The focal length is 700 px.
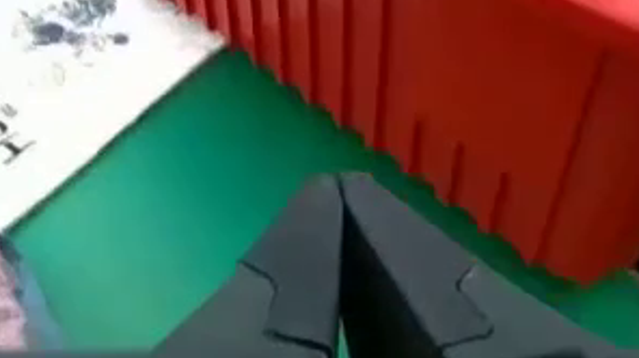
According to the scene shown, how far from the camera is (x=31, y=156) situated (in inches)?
20.50

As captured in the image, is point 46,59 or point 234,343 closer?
point 234,343

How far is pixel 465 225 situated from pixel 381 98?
0.337 ft

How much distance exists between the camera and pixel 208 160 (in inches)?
20.46

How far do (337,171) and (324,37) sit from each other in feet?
0.322

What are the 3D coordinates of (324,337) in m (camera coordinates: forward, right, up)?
(0.064, 0.000, -0.014)

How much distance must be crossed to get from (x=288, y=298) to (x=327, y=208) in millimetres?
26

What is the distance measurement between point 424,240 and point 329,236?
1.1cm

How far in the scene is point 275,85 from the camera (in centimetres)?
57.6

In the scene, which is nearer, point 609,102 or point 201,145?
point 609,102

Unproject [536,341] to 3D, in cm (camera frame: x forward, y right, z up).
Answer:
(6.4, 1.8, -1.4)

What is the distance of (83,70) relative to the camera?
588mm

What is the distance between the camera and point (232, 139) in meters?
0.535

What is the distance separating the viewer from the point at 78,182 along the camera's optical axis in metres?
0.506

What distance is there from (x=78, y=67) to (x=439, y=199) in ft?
1.061

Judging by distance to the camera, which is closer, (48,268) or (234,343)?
(234,343)

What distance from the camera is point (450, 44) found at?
0.381 meters

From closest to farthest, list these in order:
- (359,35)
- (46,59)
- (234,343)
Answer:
(234,343), (359,35), (46,59)

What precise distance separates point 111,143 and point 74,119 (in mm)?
44

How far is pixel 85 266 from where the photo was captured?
1.499ft

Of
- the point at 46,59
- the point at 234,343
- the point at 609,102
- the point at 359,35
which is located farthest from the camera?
the point at 46,59

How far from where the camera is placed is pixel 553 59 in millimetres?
330

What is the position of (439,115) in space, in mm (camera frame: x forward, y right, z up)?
(430, 71, 39)
